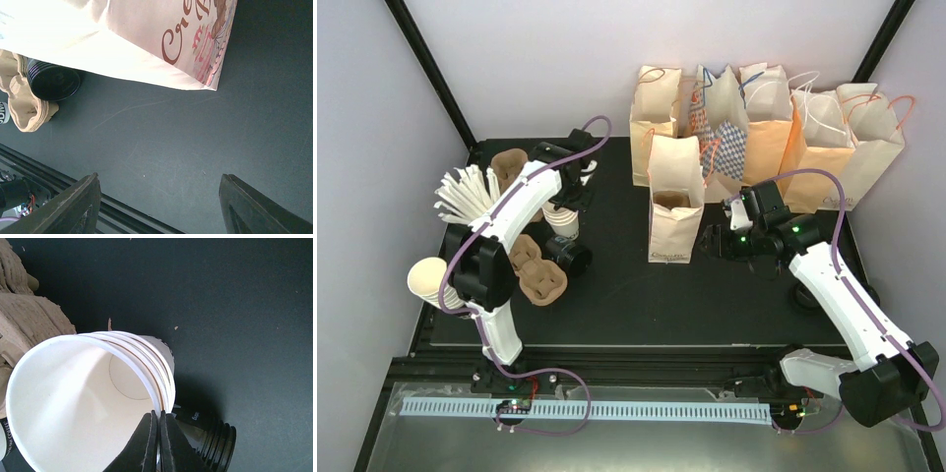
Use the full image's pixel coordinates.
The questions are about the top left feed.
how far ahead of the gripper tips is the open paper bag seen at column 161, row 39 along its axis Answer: 0.033 m
